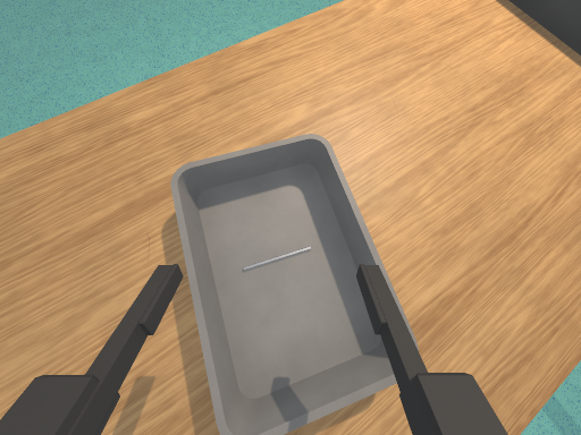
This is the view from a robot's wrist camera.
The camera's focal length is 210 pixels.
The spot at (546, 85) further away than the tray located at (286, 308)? Yep
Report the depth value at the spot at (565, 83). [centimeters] Roughly 31.1 centimeters.
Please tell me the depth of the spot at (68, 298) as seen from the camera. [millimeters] 192 millimeters, roughly.
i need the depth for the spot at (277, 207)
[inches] Approximately 8.9 inches.
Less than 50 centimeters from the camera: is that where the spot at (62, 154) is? Yep
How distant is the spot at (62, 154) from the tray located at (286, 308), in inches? roughly 11.7 inches
